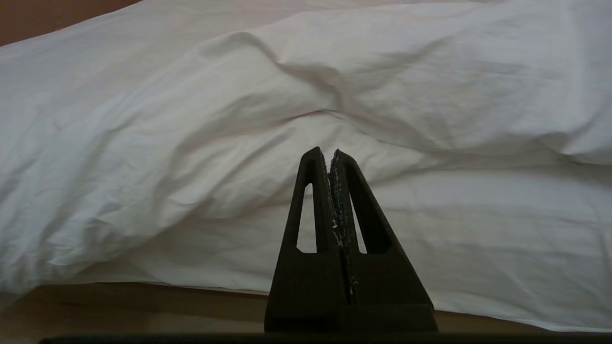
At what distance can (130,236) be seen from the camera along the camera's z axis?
368mm

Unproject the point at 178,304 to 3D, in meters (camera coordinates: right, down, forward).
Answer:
(-0.337, 0.344, 0.811)

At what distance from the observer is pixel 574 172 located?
40.5 cm

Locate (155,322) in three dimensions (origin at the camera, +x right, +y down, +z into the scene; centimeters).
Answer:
(-40.2, 39.7, 81.8)

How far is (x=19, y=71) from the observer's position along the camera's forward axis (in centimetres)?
64.6

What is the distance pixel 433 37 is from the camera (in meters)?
0.32

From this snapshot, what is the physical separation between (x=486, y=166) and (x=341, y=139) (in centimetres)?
20.0

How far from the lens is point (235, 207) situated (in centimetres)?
39.4

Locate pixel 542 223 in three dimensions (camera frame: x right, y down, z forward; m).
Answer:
(0.305, 0.065, 0.398)

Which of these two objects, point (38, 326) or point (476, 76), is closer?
point (476, 76)

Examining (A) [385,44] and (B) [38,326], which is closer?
(A) [385,44]

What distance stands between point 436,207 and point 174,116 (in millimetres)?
344

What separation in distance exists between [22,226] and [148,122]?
0.648 feet

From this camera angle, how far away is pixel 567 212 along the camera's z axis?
392mm

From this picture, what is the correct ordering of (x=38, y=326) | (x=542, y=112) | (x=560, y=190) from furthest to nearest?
(x=38, y=326) → (x=560, y=190) → (x=542, y=112)

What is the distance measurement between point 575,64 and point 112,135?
498 millimetres

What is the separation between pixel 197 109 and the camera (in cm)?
34.0

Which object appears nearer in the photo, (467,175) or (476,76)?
(476,76)

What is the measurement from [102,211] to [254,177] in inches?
6.89

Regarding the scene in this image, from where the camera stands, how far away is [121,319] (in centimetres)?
82.4

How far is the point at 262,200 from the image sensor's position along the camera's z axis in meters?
0.40

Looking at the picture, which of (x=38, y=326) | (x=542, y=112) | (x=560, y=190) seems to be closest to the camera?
(x=542, y=112)

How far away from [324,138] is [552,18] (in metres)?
0.28
